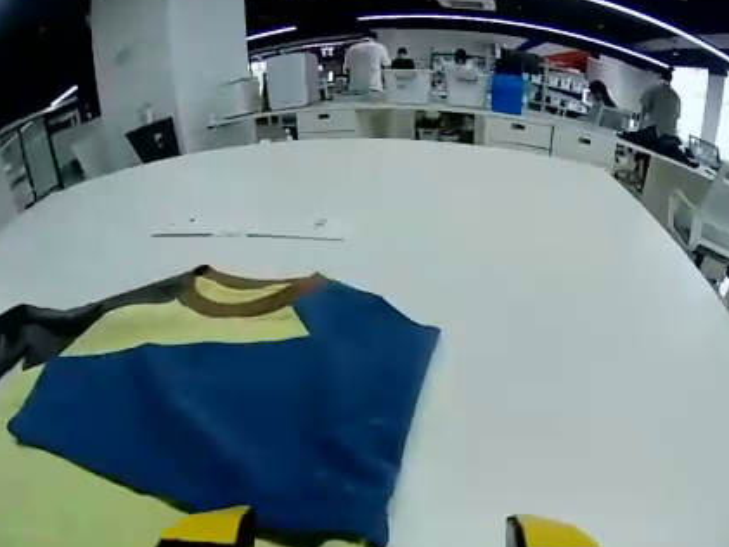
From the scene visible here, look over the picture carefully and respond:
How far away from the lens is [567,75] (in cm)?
456.8

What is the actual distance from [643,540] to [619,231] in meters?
0.425

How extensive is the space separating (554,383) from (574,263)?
180 millimetres

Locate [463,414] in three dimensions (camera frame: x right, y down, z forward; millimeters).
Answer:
(55, 77, 184)

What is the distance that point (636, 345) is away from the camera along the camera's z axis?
223 millimetres

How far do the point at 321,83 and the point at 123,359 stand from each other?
2686mm

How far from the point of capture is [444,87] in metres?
2.043

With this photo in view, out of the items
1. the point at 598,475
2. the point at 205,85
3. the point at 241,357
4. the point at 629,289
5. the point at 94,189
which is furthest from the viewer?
the point at 205,85

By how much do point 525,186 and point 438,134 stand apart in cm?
410.6

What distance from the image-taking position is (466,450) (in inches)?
6.43

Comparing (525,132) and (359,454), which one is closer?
(359,454)

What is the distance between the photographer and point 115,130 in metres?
2.539

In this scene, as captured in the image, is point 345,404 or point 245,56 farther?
point 245,56

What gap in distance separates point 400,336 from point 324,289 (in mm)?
78

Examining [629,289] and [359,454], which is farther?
[629,289]

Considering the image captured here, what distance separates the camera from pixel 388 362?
0.686ft

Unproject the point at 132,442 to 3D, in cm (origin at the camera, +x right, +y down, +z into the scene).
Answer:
(-13.6, 9.0, 16.2)

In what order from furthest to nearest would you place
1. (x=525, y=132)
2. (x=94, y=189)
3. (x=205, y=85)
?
(x=205, y=85) > (x=525, y=132) > (x=94, y=189)

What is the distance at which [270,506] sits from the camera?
13.3 cm

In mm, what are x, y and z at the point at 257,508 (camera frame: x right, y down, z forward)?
(-50, 102, 133)

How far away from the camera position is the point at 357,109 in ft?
7.185

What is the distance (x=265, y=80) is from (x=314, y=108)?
45.5 cm

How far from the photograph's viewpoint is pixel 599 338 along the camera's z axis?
0.232 metres
